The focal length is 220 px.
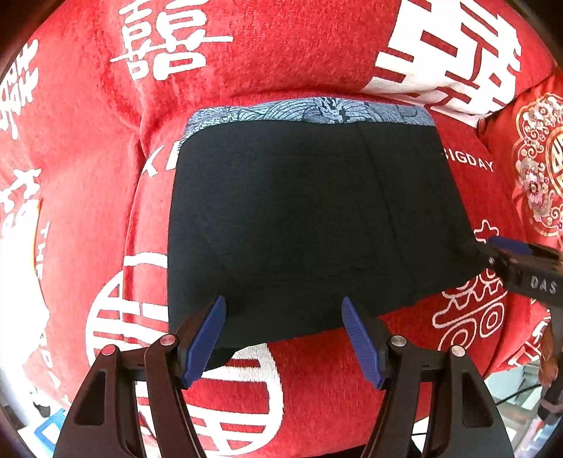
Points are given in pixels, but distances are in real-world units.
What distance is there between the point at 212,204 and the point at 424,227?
6.13 inches

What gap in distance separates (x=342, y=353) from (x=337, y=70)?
321mm

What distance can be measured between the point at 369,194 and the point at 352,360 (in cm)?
15.0

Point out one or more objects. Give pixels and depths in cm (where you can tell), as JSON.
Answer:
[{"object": "red cover", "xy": [282, 53], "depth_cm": 18.3}, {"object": "black pants", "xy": [309, 225], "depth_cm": 13.6}, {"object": "red cushion", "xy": [538, 169]}]

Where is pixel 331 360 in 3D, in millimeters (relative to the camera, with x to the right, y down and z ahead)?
(45, 114, 175)

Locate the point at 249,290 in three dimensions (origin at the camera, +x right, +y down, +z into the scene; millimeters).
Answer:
(-20, 32, 126)

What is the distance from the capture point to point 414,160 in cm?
15.4

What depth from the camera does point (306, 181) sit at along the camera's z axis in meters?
0.14

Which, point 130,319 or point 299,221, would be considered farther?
point 130,319

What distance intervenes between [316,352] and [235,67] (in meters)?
0.32

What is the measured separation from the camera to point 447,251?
0.445 ft

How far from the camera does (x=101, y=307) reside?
20.3 cm

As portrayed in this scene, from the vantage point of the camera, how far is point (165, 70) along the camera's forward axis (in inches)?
6.88

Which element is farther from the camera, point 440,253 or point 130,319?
point 130,319

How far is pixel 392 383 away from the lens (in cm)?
5.1

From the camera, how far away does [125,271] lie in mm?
222

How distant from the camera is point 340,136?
15.7 cm

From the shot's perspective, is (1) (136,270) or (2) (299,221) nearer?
(2) (299,221)
